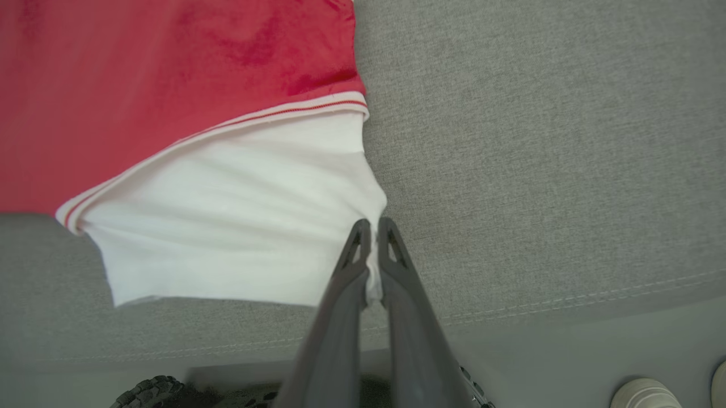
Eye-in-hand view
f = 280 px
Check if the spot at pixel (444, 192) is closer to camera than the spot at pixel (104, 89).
Yes.
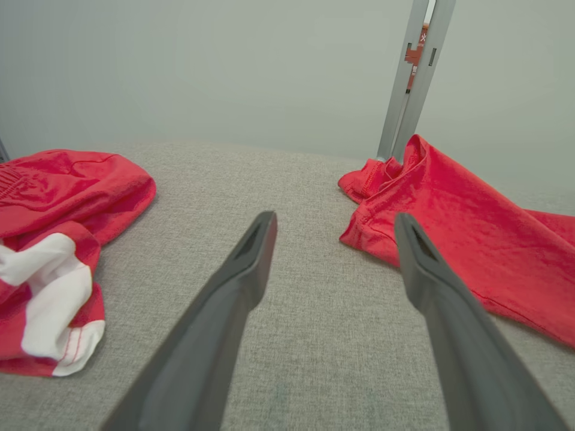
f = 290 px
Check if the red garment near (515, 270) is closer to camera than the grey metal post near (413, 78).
Yes.
